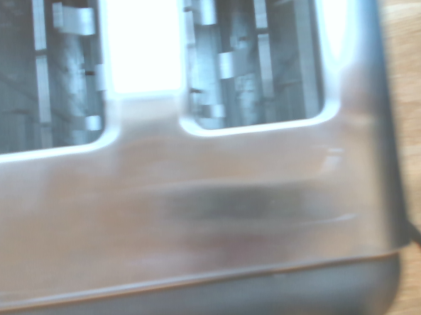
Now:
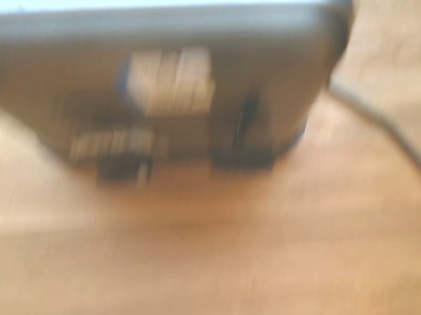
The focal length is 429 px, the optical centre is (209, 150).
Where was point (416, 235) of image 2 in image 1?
out of view
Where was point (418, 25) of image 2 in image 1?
out of view
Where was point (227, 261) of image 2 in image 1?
out of view
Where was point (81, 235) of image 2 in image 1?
out of view
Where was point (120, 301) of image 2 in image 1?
out of view
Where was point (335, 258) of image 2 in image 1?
out of view
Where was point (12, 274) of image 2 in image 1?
out of view
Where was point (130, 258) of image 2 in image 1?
out of view
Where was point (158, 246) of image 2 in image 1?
out of view
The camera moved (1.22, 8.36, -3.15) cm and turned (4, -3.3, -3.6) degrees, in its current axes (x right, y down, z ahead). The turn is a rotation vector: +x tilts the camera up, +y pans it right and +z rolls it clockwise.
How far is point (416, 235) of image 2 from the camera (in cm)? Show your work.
Match in image 1: out of view, so can't triangulate
Estimated depth ≈ 29.2 cm
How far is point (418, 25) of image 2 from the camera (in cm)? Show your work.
Match in image 1: out of view, so can't triangulate
Estimated depth ≈ 31.9 cm
